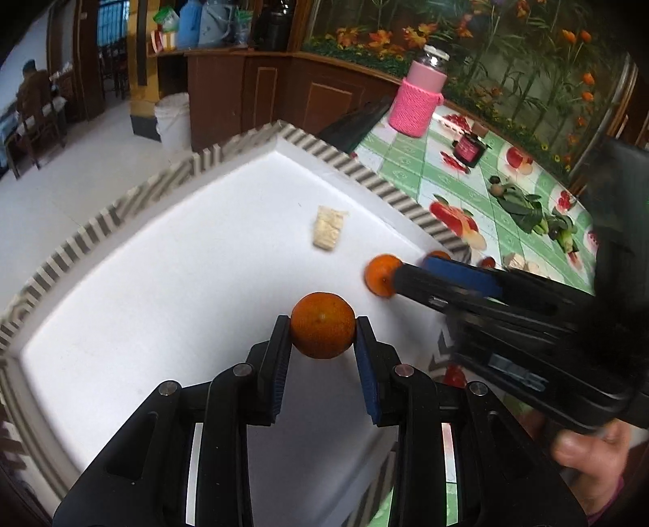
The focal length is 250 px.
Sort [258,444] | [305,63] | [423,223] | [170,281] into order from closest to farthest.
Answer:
[258,444]
[170,281]
[423,223]
[305,63]

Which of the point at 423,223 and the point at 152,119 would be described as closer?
the point at 423,223

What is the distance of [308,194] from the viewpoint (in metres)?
0.22

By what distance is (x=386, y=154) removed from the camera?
33.9cm

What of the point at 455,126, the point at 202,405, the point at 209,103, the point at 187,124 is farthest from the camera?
the point at 187,124

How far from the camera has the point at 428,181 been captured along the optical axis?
12.69 inches

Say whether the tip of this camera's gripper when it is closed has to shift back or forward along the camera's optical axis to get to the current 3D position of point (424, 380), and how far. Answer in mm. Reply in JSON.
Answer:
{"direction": "back", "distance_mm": 59}

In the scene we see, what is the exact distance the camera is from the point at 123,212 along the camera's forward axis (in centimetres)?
13.6

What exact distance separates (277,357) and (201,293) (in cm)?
8.4

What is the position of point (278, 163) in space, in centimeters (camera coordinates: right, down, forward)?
(-4.4, -10.2, 23.6)

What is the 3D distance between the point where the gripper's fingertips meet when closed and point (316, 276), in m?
0.05

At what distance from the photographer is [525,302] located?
4.62 inches

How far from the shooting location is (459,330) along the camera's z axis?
7.8cm

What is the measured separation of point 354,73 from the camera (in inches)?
37.90

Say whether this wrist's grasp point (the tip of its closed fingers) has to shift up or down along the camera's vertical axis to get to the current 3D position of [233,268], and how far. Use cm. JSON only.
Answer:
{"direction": "up", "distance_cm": 3.2}

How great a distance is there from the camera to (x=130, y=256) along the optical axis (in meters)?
0.14

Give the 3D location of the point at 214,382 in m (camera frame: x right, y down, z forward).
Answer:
(-0.035, 0.039, 0.070)

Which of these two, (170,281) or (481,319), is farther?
(170,281)

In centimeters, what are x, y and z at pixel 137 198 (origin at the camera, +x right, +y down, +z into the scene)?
(-13.5, -4.9, 14.3)

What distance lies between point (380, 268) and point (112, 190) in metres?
1.73

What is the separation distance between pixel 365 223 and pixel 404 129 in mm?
304

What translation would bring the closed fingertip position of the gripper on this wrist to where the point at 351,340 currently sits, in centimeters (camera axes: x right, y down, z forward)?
(1.4, 0.0, -1.8)

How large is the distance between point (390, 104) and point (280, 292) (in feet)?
1.83

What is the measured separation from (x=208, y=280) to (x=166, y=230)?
0.06 metres

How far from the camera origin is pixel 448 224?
10.76 inches

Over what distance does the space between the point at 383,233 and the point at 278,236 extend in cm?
9.7

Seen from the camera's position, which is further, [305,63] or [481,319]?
[305,63]
